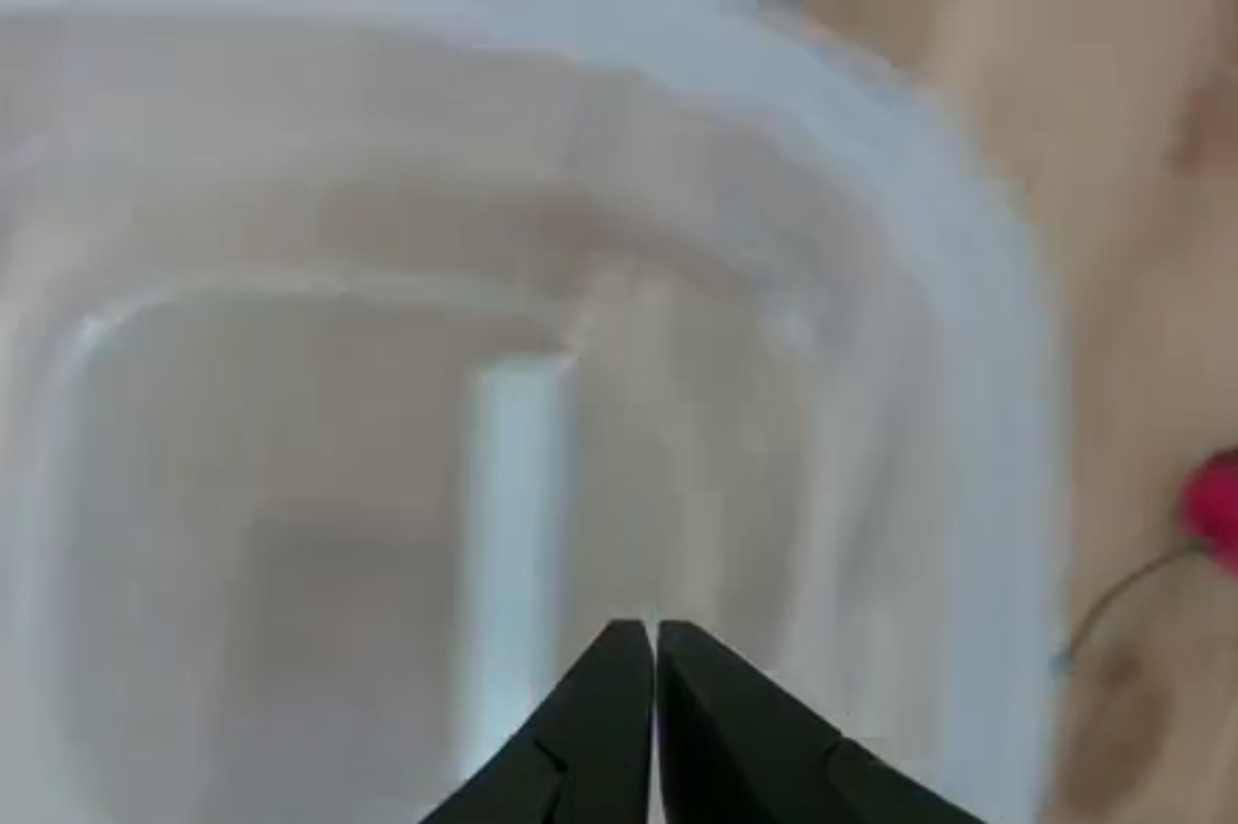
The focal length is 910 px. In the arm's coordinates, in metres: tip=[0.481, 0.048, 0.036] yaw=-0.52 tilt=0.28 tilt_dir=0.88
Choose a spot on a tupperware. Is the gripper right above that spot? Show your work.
Tupperware: at (440, 420)
Where the gripper would land: (636, 608)
Offset right in the image ≈ -0.032 m
Offset up in the image ≈ 0.031 m
Image right, in the arm's axes = (cos(yaw), sin(yaw)) = (cos(-0.52), sin(-0.52)) = (0.868, -0.497)
Image up, in the arm's axes = (-sin(yaw), cos(yaw)) = (0.497, 0.868)
Move = offset right × image right + offset up × image up = -0.032 × (0.868, -0.497) + 0.031 × (0.497, 0.868) = (-0.012, 0.043) m
Goal = tip + move = (0.481, 0.048) + (-0.012, 0.043) = (0.469, 0.091) m
Distance to move = √((-0.012)² + 0.043²) = 0.045 m
Lined up (within 0.02 m)? 0.045 ≥ 0.02, so no
